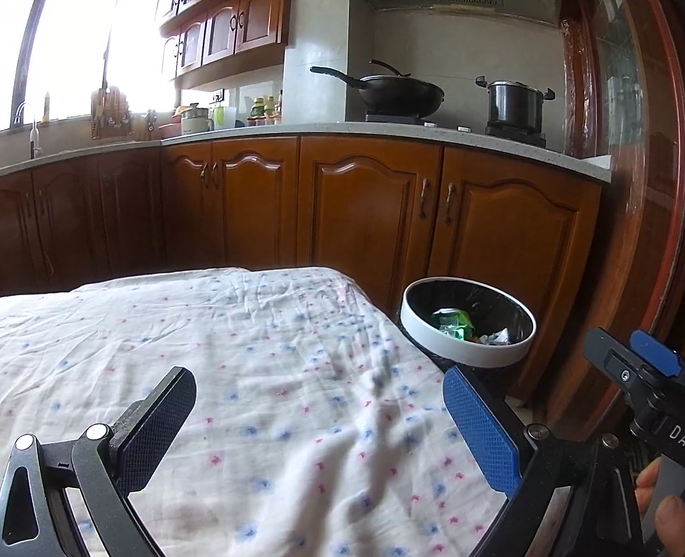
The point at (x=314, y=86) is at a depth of 1.122 m.
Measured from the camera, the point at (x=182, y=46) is 1.340 m away.
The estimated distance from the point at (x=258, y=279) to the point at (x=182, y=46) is 1.955 m.
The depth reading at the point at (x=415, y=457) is 0.206 m.
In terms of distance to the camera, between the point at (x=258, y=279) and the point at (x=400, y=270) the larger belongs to the point at (x=400, y=270).
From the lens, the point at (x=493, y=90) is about 0.787 m away.
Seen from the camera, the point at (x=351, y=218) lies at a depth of 0.915 m.
